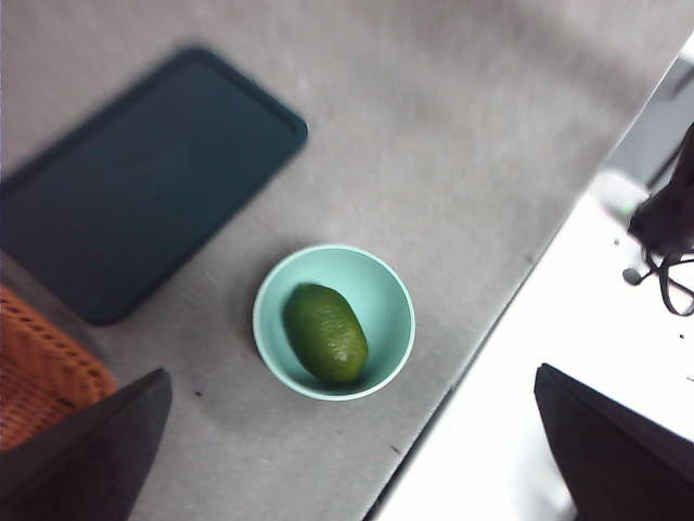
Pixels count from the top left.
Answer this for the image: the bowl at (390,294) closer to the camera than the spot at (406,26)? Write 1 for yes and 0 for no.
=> 1
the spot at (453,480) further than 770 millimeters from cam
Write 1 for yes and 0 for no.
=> 0
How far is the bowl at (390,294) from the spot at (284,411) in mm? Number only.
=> 125
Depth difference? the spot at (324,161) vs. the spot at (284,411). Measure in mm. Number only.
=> 96
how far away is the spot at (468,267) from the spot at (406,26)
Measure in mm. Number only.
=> 300
